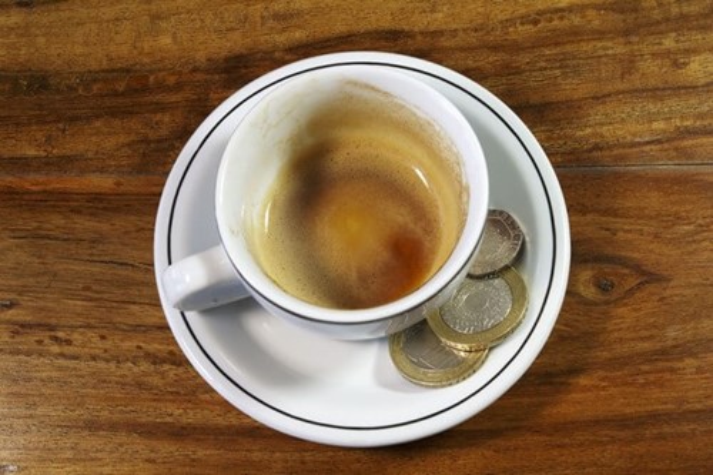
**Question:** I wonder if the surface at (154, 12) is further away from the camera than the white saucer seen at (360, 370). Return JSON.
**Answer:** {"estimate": true}

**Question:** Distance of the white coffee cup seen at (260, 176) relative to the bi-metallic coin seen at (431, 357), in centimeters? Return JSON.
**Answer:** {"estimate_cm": 7.1}

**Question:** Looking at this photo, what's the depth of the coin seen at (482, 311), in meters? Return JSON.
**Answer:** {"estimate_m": 0.385}

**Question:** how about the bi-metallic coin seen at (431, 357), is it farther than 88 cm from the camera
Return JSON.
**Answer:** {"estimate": false}

